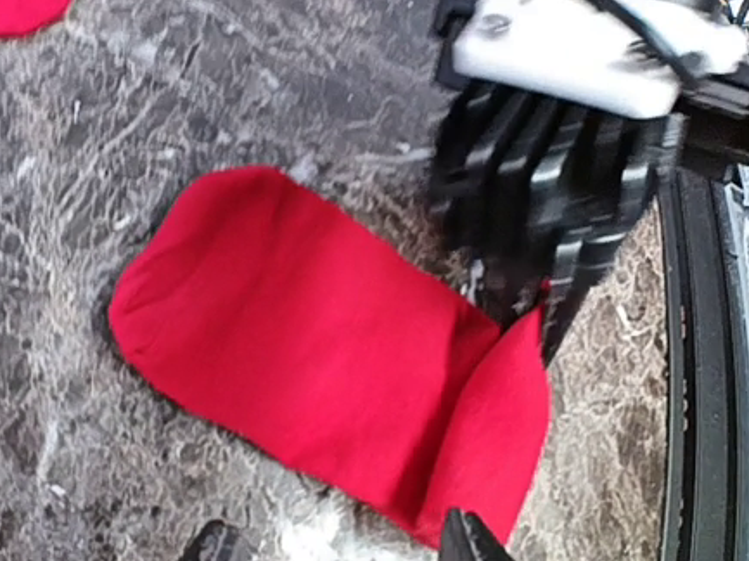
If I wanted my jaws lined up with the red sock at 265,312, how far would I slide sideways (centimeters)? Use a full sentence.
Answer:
The left/right gap between the gripper fingers and the red sock at 265,312 measures 2.1 cm to the left.
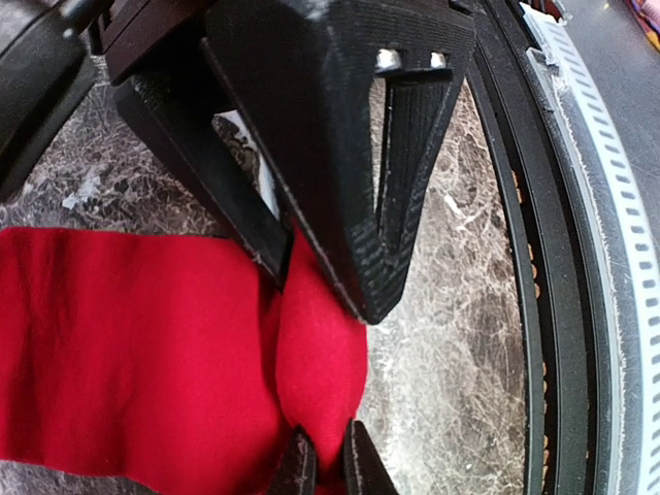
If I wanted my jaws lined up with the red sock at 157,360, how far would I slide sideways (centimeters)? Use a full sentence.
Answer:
The left/right gap between the gripper fingers and the red sock at 157,360 measures 5.0 cm to the left.
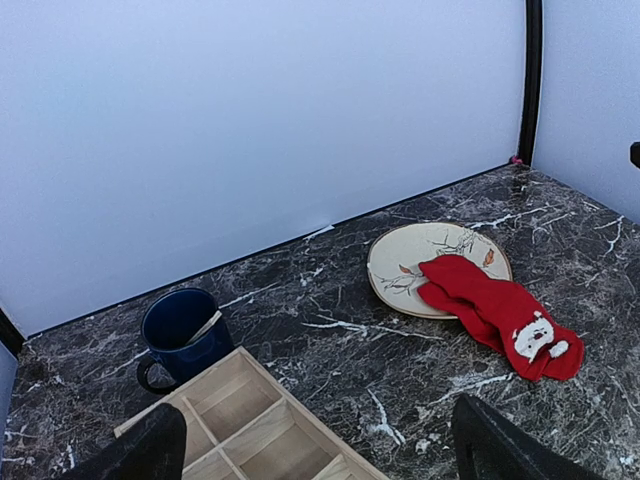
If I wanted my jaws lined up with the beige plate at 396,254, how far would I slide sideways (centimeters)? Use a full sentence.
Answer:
The left/right gap between the gripper fingers and the beige plate at 396,254 measures 11.8 cm to the right.
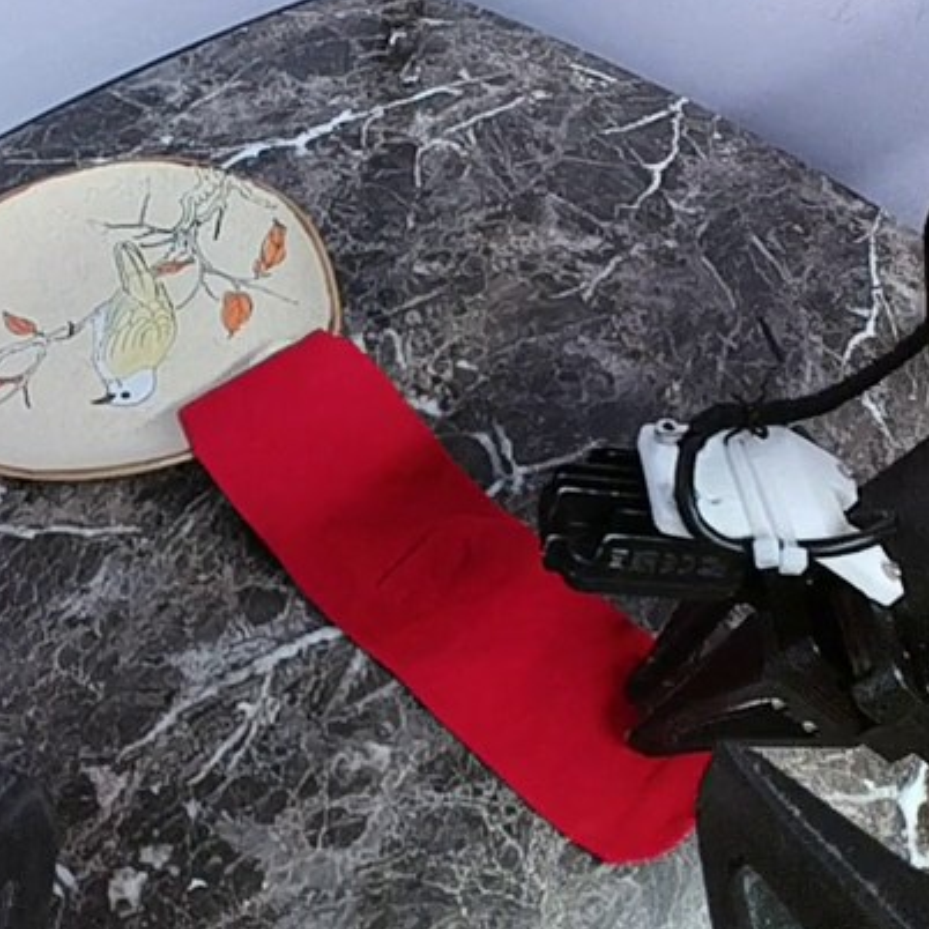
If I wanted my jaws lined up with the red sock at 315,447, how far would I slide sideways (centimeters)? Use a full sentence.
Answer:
The left/right gap between the gripper fingers and the red sock at 315,447 measures 1.9 cm to the left.
